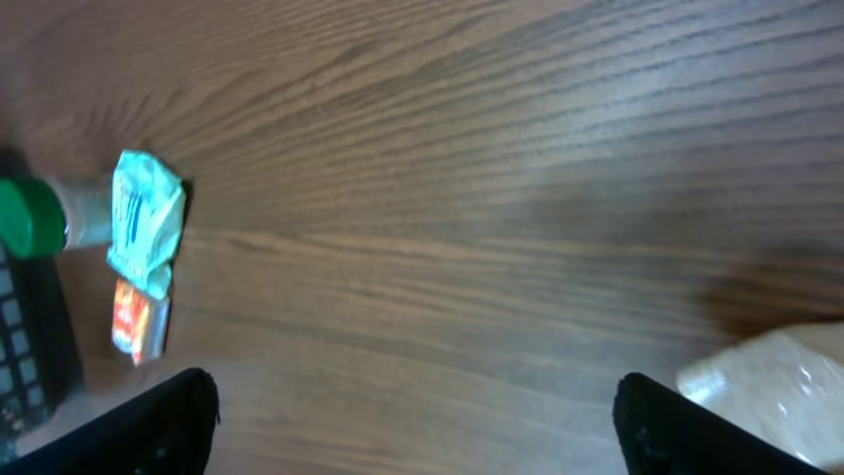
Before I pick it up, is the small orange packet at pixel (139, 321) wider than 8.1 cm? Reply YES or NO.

NO

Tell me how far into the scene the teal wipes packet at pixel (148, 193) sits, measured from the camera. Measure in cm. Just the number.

35.4

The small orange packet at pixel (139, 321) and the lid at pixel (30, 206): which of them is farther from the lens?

small orange packet

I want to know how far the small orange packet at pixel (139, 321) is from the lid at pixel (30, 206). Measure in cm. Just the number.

13.0

